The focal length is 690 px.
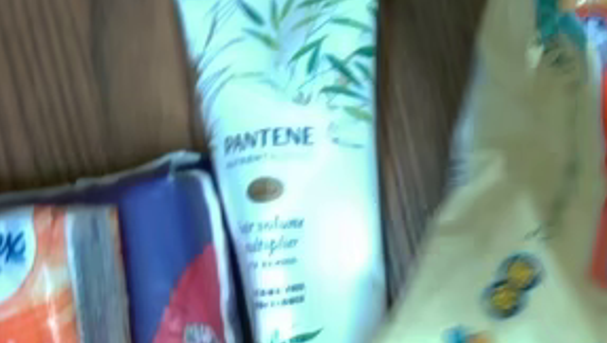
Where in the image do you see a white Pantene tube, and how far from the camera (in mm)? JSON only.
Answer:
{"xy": [288, 176], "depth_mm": 215}

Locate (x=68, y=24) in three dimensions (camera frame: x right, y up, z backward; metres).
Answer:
(-0.088, 0.056, -0.271)

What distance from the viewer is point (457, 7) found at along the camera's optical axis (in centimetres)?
23.7

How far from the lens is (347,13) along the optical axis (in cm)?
22.2

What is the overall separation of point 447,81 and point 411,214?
4.9cm

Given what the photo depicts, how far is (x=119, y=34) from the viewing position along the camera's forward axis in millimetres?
267

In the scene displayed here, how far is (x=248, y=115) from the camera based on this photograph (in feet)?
0.733

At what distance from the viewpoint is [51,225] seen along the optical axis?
199 millimetres

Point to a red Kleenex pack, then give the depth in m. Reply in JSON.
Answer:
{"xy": [13, 341], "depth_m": 0.200}

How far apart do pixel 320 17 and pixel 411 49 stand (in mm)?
38

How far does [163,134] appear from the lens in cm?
26.4

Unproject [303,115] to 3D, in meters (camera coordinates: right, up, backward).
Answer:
(0.001, 0.017, -0.218)

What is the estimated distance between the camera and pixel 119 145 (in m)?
0.268

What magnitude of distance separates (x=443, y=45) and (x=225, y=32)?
7.5 cm

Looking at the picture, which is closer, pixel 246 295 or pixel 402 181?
pixel 246 295

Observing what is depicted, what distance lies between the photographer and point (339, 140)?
214 mm

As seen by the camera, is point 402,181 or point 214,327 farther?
point 402,181

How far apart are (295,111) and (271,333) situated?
69 mm
